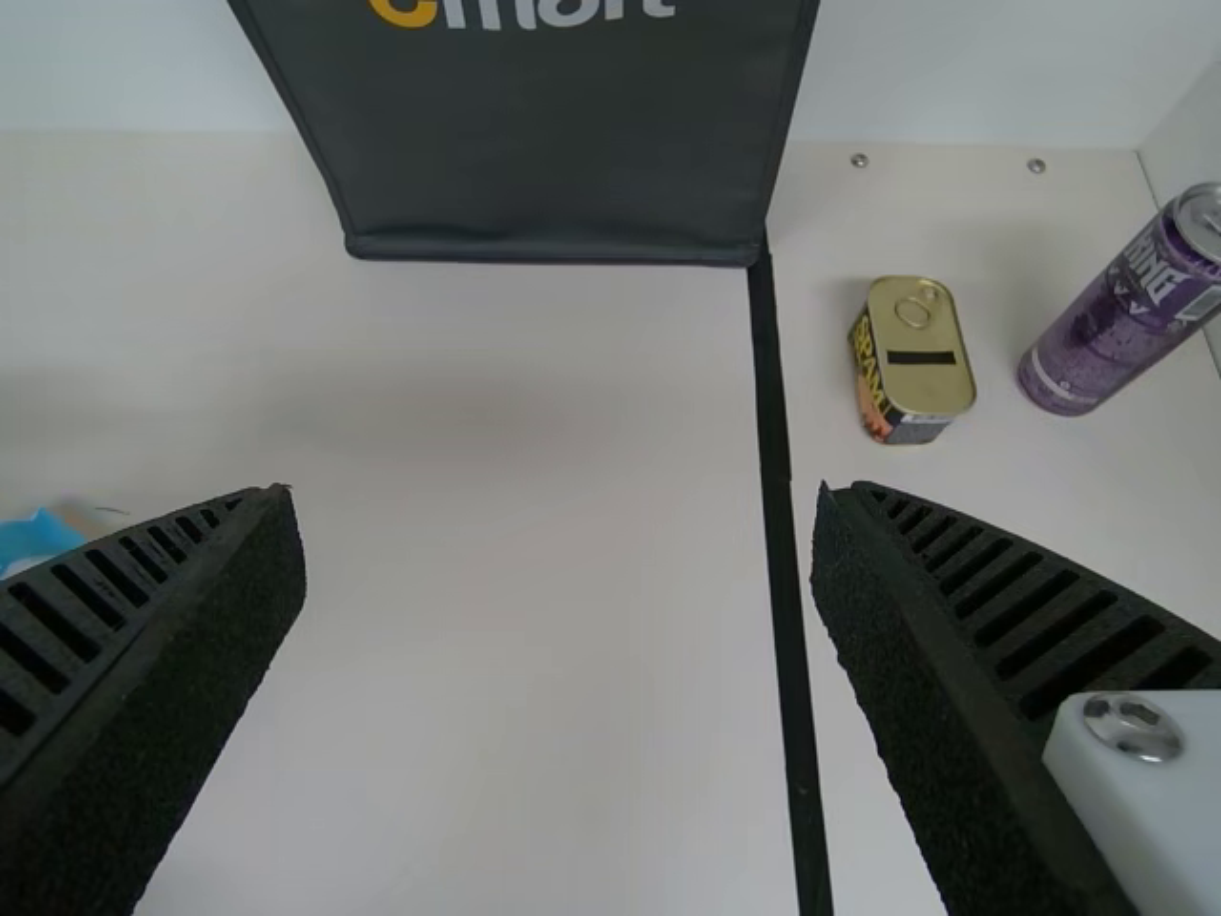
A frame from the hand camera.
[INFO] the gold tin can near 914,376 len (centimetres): 11.0
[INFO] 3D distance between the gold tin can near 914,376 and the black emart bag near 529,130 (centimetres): 27.4
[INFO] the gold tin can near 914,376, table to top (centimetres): 4.2
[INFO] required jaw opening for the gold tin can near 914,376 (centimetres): 6.5
